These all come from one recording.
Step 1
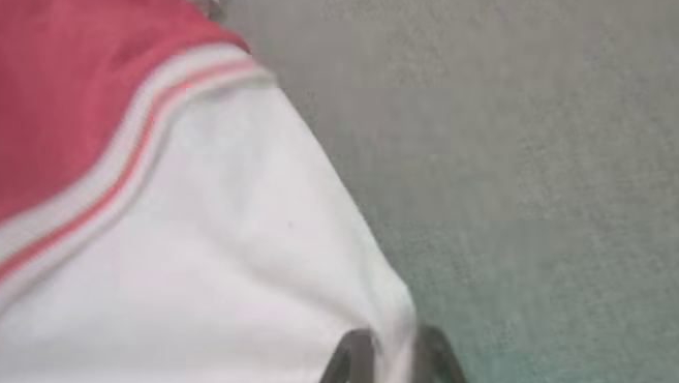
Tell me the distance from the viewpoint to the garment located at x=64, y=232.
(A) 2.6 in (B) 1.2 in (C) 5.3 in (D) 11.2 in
(C) 5.3 in
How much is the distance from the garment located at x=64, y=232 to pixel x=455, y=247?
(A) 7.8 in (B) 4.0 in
(B) 4.0 in
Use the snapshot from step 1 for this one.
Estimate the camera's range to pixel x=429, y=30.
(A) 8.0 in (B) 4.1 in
(A) 8.0 in
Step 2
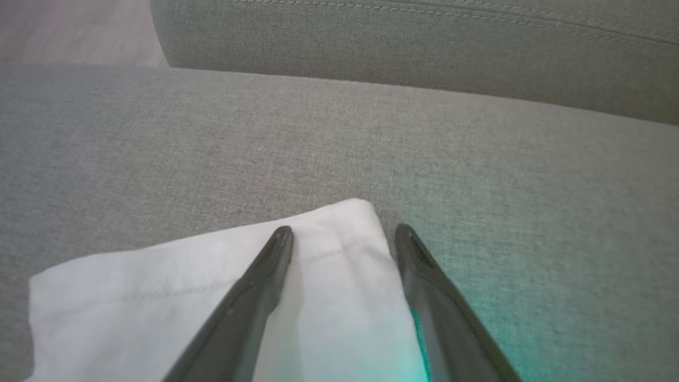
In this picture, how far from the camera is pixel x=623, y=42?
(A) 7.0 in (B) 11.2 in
(A) 7.0 in
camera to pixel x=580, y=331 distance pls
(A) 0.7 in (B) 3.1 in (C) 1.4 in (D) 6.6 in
(B) 3.1 in
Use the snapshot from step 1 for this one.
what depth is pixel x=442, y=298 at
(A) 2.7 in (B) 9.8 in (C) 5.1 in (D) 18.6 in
(C) 5.1 in
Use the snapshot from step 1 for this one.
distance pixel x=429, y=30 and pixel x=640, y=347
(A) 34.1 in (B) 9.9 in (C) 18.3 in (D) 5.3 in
(D) 5.3 in
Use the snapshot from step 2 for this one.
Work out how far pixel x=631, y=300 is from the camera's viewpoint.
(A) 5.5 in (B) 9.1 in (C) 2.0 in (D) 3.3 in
(D) 3.3 in
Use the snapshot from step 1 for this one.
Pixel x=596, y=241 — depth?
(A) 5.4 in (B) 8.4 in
(A) 5.4 in
